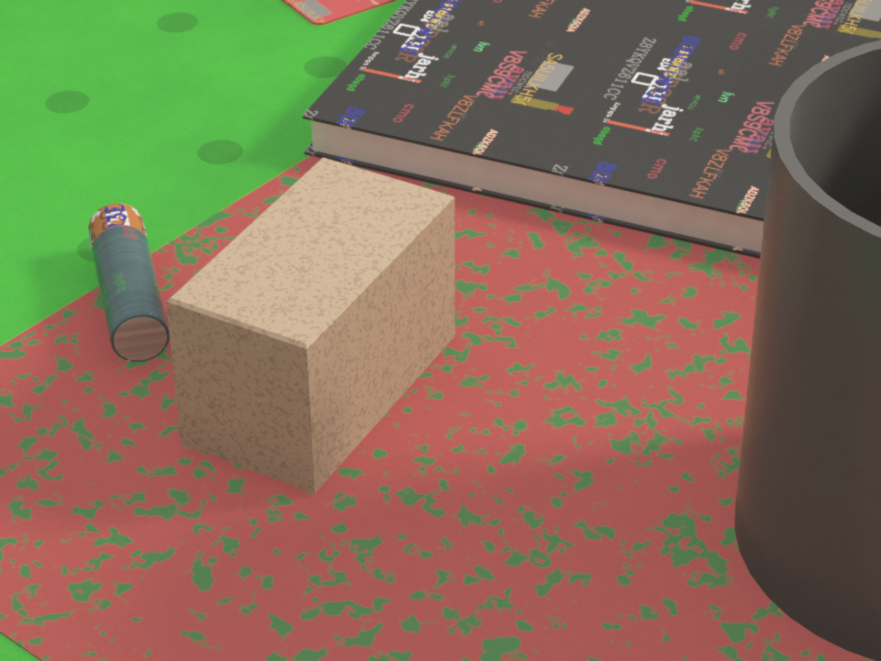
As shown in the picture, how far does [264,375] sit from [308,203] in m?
0.051

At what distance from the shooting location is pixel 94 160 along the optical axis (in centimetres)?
60.5

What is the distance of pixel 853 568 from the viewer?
0.439m

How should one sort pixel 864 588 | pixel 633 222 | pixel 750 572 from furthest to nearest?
pixel 633 222 > pixel 750 572 > pixel 864 588

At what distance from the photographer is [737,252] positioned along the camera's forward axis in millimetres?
566

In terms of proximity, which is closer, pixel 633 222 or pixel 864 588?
pixel 864 588

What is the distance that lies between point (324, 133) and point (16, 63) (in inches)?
4.25

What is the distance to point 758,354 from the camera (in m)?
0.445

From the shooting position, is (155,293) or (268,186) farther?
(268,186)

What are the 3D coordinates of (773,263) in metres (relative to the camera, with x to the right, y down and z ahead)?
(0.065, -0.013, 0.427)

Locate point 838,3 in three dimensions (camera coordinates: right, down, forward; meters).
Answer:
(0.118, -0.097, 0.646)

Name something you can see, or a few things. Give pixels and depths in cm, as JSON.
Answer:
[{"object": "box", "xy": [314, 322], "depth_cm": 47.2}]

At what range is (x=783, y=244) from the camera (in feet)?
1.376

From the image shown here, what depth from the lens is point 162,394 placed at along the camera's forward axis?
0.521 m

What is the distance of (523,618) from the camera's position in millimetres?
460

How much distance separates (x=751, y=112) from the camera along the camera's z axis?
0.598 meters

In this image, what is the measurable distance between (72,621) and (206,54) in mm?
239
